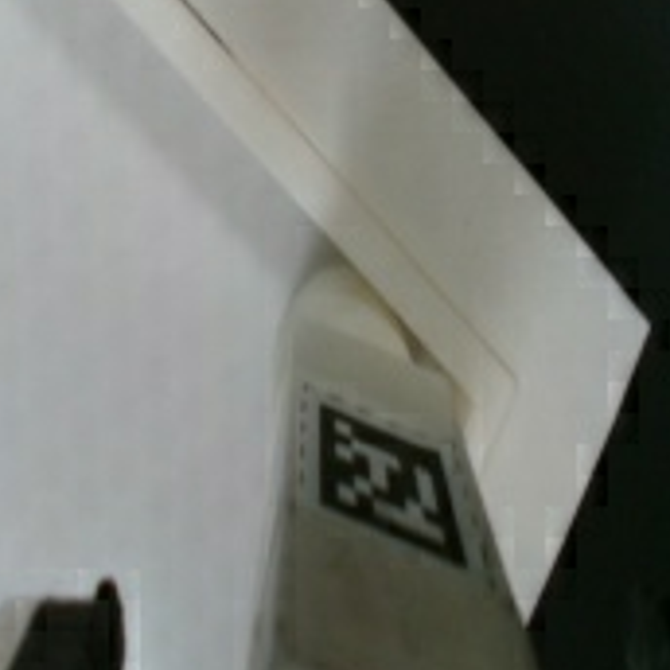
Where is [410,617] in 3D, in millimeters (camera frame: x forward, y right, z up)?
(69, 8, -18)

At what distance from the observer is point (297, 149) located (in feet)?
0.380

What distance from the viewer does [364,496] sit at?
0.082 metres

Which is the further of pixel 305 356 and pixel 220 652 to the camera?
pixel 220 652

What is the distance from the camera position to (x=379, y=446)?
0.094 metres

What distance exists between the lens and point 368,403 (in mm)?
103

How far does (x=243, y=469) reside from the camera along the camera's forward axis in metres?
0.151

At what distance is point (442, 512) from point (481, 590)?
0.011 metres

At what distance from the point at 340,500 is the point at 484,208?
56 mm

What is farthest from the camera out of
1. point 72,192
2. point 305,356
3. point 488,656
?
point 72,192

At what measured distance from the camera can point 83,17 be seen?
0.134 meters

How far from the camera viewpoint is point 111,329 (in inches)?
5.68

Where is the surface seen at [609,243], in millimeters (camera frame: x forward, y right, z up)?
(152, 68, 13)

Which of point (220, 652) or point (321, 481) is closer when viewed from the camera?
point (321, 481)

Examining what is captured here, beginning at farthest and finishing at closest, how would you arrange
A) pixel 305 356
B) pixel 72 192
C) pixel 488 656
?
pixel 72 192 → pixel 305 356 → pixel 488 656

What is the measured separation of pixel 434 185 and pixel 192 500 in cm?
7.5

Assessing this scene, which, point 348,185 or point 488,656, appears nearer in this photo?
point 488,656

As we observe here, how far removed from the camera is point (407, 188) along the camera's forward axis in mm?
118

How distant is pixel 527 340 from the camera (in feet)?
0.409

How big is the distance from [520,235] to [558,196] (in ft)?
0.113

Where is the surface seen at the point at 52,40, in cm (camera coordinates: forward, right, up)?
(13.4, -6.2, 3.6)

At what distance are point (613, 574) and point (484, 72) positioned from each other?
0.083m

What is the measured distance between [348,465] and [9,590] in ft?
0.354
